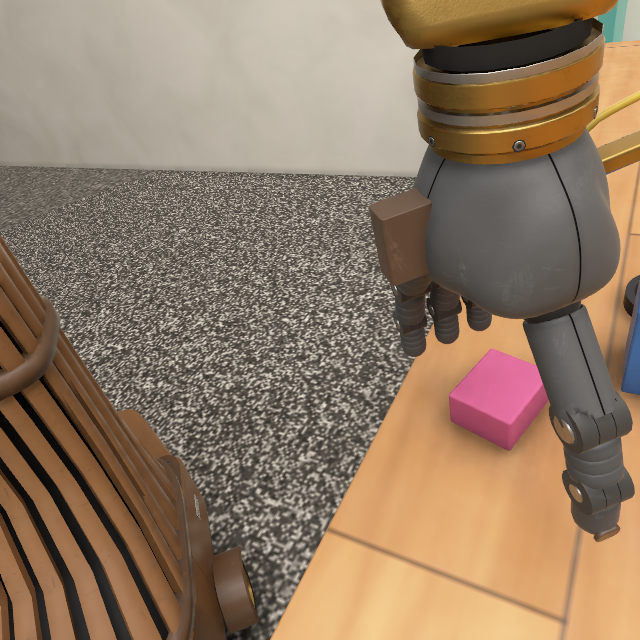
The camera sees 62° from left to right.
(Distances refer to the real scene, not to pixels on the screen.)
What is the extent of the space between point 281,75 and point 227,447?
179.0 centimetres

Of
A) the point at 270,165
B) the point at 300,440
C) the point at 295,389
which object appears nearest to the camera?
the point at 300,440

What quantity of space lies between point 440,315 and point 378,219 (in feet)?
0.46

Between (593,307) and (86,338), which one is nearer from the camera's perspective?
(593,307)

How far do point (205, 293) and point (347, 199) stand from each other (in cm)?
81.3

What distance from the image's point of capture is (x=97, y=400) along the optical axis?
2.713ft

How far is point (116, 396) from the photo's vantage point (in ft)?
5.38

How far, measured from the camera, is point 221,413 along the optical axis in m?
1.49

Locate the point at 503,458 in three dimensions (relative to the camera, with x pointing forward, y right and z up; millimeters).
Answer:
(337, 117, -88)

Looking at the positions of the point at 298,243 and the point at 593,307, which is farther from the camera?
the point at 298,243

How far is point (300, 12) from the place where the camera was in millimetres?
2207

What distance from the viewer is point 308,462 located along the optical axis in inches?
51.30

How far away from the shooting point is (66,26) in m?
2.84

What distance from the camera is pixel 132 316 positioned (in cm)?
198.1

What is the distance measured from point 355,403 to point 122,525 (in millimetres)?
750

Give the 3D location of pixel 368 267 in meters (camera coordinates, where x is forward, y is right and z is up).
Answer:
(1.928, 0.177, 0.191)

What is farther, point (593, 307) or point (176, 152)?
point (176, 152)

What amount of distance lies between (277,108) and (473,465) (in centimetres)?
249.4

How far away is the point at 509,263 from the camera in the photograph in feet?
0.59

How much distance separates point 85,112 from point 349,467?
2.91 m

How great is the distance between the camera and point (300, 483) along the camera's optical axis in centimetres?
126.0

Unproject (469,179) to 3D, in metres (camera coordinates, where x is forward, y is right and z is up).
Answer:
(0.181, 0.051, 0.048)

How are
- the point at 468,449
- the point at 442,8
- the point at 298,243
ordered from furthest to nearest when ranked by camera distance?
1. the point at 298,243
2. the point at 468,449
3. the point at 442,8
